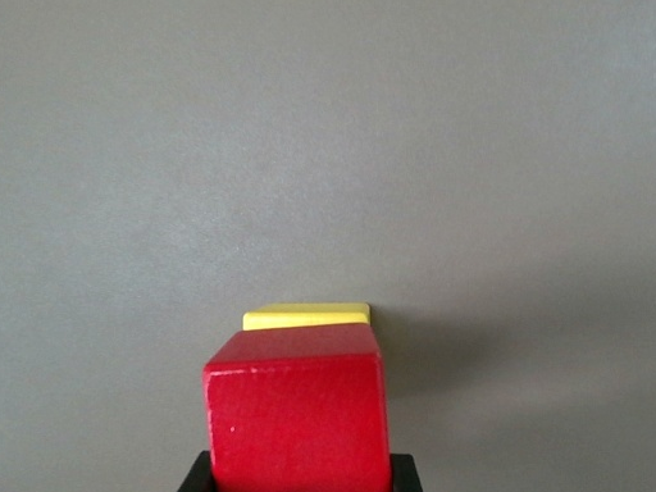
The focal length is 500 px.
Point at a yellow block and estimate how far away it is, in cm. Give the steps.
Pixel: (279, 314)
Endpoints: (244, 318), (370, 311)
Size in the image = sqrt((370 - 244)^2 + (318 - 311)^2) = 126 px
Actual size ≈ 5.5 cm
Distance from the camera = focal length * actual size / size in the image = 500 * 5.5 / 126 = 21.8 cm
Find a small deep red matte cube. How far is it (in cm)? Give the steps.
Pixel: (295, 395)
Endpoints: (209, 433), (386, 419)
Size in the image = sqrt((386 - 209)^2 + (433 - 419)^2) = 178 px
Actual size ≈ 4.9 cm
Distance from the camera = focal length * actual size / size in the image = 500 * 4.9 / 178 = 13.8 cm
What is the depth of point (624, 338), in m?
0.233
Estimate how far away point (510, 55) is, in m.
0.227
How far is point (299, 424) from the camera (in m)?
0.137
